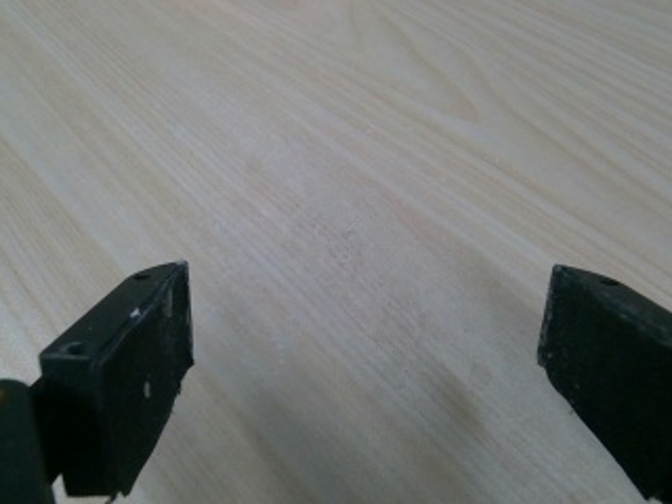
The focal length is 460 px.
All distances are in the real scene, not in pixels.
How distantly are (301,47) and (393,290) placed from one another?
0.112m

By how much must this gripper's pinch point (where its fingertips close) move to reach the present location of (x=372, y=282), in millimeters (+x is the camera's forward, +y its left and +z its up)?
(27, -6, -3)

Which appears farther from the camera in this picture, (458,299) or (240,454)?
(458,299)

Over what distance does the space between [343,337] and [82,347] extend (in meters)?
0.080

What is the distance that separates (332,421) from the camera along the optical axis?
0.121m

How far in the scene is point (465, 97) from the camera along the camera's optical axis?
17.9 cm

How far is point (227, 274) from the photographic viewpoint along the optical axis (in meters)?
0.138

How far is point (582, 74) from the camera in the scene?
19.0cm

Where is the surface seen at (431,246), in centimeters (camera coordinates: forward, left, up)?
(14.7, -3.0, 0.2)

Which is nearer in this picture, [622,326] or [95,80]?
[622,326]

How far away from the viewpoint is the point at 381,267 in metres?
0.142

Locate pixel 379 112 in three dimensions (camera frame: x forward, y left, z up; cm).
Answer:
(17.3, -1.6, 5.3)

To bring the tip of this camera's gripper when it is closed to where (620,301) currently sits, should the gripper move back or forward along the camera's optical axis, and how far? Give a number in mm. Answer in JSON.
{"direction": "back", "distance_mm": 34}

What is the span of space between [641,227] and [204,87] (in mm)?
164

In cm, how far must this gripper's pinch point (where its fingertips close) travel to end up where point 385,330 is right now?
2.8

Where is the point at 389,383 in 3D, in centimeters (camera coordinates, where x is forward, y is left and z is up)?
(12.6, -1.5, -3.6)

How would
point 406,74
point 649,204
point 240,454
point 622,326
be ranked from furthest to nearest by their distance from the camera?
point 406,74 → point 649,204 → point 240,454 → point 622,326

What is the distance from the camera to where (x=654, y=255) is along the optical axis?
152mm

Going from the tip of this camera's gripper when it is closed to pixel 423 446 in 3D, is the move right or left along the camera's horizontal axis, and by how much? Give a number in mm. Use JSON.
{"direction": "right", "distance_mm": 18}

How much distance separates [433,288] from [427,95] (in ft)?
0.268

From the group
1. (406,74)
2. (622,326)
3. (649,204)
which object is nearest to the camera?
(622,326)

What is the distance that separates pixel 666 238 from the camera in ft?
0.509

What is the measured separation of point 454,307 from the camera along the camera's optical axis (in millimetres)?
138

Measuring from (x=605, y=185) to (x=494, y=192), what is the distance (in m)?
0.041

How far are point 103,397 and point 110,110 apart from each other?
0.449 feet

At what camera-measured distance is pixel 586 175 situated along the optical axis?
0.542ft
